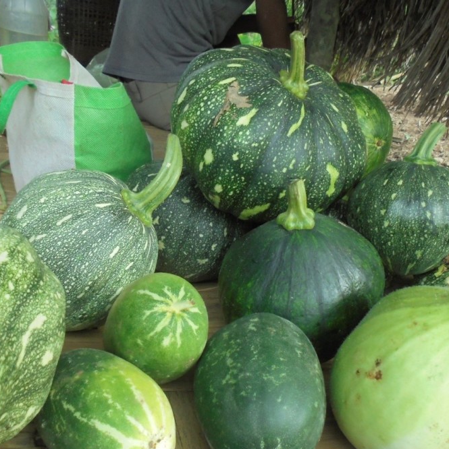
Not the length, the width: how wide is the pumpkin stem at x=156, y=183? Approx. 28 mm
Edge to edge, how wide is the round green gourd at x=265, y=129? Approx. 246 mm
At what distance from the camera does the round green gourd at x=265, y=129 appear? Approx. 957 mm
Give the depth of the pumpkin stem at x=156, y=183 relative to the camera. Approx. 942 mm
